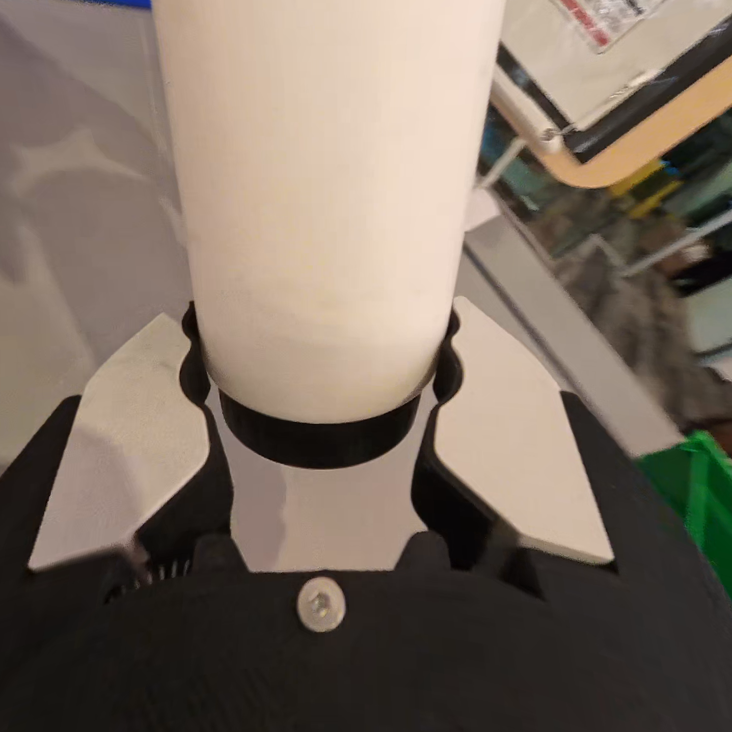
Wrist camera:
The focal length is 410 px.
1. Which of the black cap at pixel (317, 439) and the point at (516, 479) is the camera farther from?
the black cap at pixel (317, 439)
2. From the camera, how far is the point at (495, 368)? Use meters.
around 0.10 metres
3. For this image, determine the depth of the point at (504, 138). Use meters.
around 3.40 metres
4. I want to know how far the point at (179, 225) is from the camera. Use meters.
around 0.26 metres
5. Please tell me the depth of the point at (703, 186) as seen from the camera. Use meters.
around 4.86 metres
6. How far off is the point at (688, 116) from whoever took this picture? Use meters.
around 0.37 metres
